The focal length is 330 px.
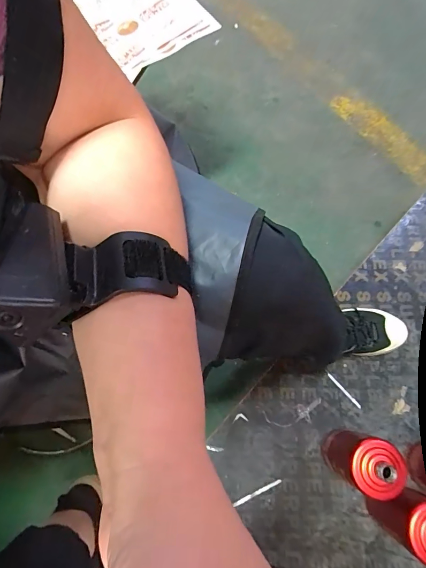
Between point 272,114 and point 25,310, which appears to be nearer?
point 25,310

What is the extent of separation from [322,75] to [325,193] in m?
0.46

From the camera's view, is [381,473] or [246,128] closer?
[381,473]

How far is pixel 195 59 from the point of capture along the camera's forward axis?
1.03 metres

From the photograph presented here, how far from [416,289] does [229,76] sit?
0.80 meters

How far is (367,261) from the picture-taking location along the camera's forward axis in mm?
754

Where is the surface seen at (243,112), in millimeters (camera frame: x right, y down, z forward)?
(90, -511, 995)

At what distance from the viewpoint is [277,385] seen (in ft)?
2.23

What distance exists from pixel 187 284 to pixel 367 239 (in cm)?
85.2

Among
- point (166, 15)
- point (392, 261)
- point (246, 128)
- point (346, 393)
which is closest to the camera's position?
point (166, 15)

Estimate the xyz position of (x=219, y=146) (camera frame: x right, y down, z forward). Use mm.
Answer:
(20, -404, 978)

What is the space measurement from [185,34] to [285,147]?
0.50m

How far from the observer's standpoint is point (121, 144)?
20.3 cm

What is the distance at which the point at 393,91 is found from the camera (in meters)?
1.12

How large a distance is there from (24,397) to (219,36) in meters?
1.18

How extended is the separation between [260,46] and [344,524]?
126.6 centimetres

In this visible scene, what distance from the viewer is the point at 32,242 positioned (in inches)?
6.17

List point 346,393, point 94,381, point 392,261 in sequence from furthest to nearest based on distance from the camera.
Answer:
1. point 392,261
2. point 346,393
3. point 94,381

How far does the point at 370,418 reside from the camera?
0.67 m

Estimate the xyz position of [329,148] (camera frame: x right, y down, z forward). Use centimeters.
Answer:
(34.4, -39.9, 98.6)

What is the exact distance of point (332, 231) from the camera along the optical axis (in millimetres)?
923

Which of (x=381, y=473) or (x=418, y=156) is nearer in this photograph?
(x=381, y=473)

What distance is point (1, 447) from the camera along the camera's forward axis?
2.421 ft
